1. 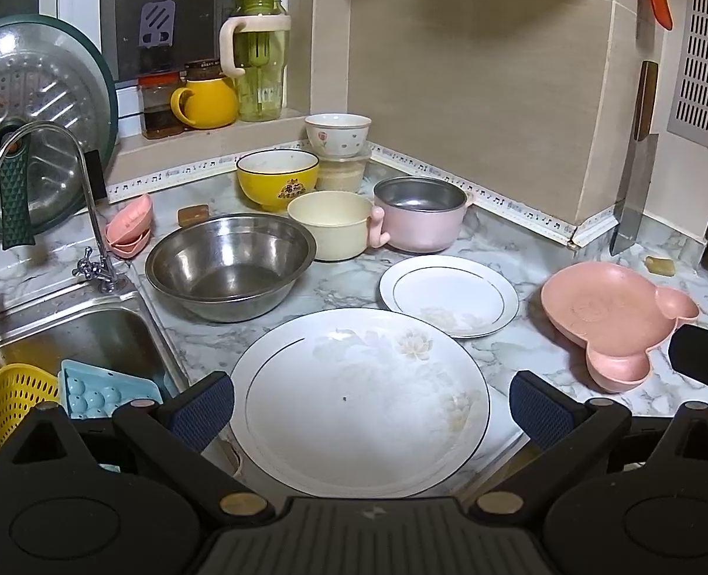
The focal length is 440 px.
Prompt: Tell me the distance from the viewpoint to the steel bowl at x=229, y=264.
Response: 20.9 inches.

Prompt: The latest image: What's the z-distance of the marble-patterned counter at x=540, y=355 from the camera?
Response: 16.3 inches.

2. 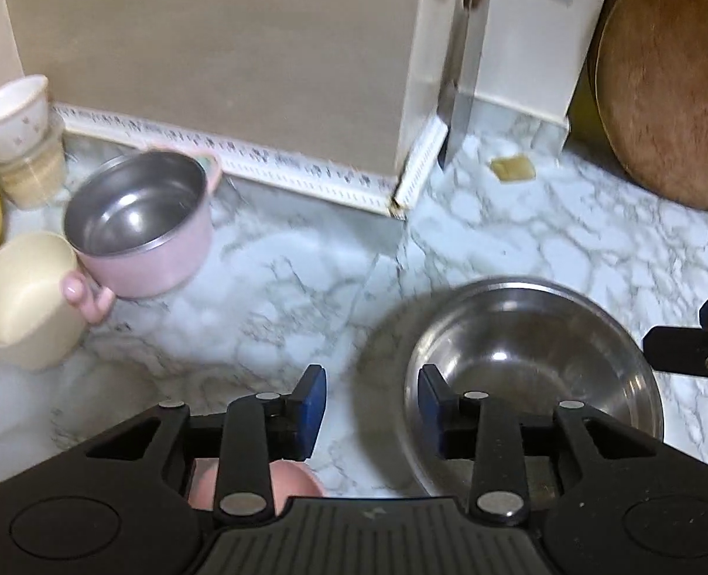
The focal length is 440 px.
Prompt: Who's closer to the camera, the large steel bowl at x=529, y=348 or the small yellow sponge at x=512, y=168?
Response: The large steel bowl.

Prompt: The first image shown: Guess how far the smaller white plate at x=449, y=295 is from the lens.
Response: 19.4 inches.

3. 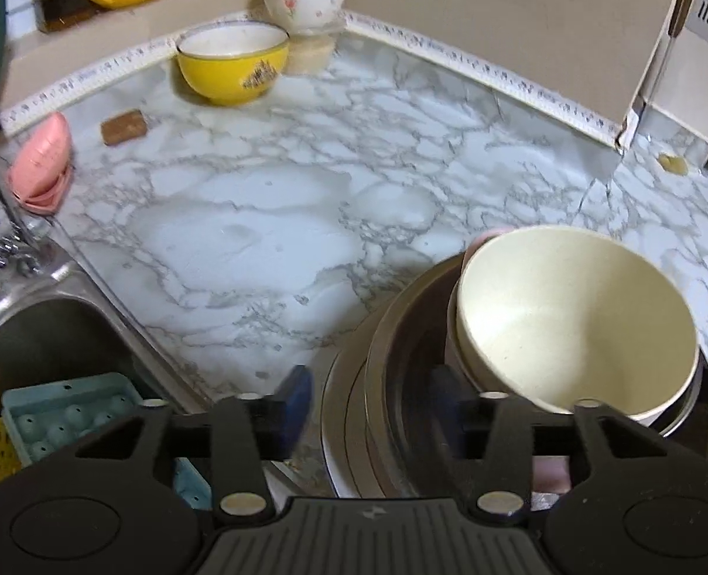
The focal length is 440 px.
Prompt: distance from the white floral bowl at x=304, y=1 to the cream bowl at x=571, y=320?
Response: 17.8 inches.

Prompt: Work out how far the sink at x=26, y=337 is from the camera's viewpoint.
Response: 12.1 inches.

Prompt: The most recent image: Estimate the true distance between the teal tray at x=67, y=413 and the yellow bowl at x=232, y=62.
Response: 14.5 inches.

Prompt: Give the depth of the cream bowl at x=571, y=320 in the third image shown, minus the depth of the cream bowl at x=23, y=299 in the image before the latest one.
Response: -4.6 inches.

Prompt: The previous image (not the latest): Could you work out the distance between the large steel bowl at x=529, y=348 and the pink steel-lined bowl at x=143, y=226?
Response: 13.3 inches.

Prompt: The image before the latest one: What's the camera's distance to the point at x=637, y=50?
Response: 13.6 inches.

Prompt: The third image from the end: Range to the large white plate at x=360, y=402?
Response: 13.8 inches.

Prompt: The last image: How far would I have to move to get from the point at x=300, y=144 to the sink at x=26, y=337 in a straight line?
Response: 12.8 inches.

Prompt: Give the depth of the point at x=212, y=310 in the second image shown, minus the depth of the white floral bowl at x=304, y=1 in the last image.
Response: -3.7 inches.

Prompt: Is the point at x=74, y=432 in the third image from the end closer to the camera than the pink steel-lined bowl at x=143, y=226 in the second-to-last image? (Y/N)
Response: Y.

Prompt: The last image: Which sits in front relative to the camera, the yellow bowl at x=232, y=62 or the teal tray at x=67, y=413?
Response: The teal tray.

